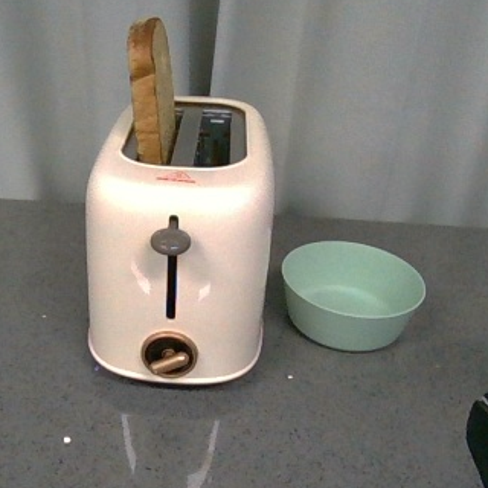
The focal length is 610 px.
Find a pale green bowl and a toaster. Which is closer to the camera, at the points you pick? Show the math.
Pale green bowl: pixel (356, 295), depth ≈ 56.4 cm
Toaster: pixel (179, 234), depth ≈ 36.1 cm
Comparison: 36.1 < 56.4
Closer: toaster
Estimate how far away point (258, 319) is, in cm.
43.4
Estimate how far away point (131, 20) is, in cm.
59.5
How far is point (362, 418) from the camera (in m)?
0.436
